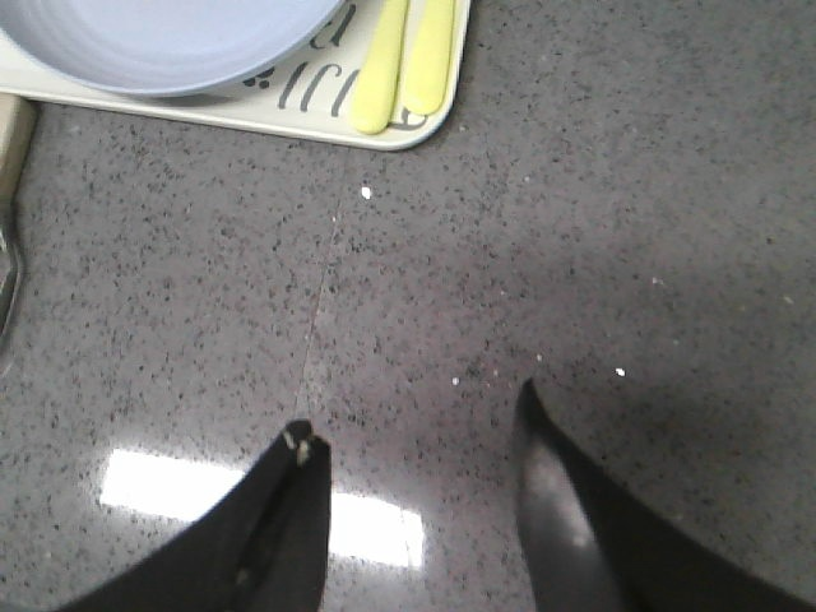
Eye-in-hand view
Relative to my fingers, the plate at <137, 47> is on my left.
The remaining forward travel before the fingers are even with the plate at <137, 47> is 27.7 cm.
